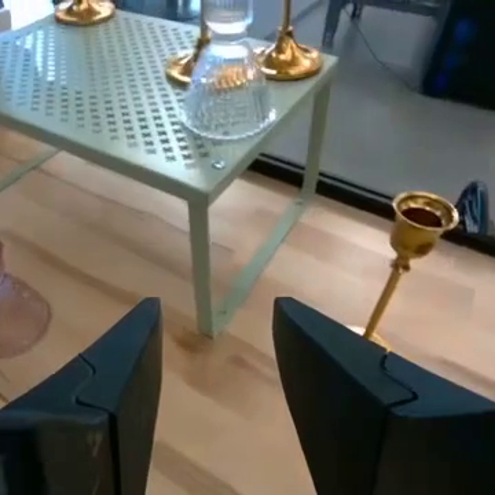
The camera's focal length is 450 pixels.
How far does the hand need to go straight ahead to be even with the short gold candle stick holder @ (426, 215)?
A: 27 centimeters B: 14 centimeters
B: 14 centimeters
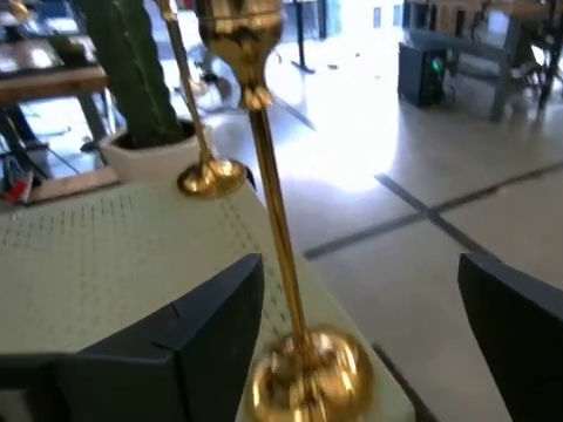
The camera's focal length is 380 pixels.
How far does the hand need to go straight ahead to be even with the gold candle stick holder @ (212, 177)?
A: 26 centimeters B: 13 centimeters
A: 26 centimeters
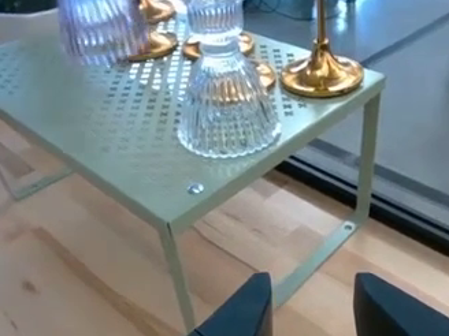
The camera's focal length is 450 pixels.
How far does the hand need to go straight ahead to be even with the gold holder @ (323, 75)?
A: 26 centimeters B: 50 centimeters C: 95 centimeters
A: 26 centimeters
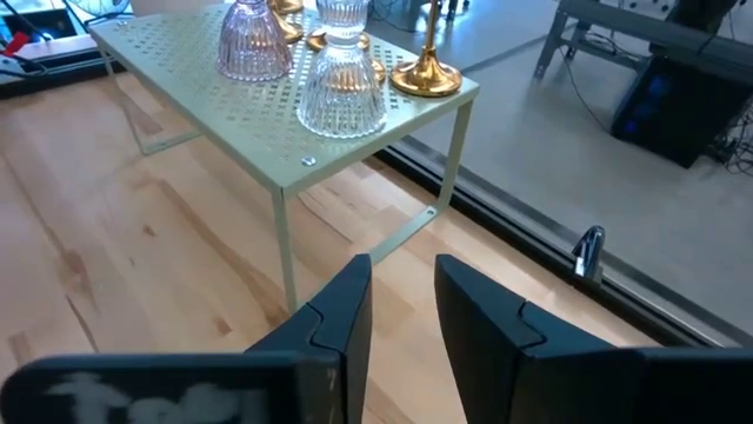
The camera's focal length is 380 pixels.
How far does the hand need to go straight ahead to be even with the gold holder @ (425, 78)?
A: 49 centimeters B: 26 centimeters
B: 26 centimeters
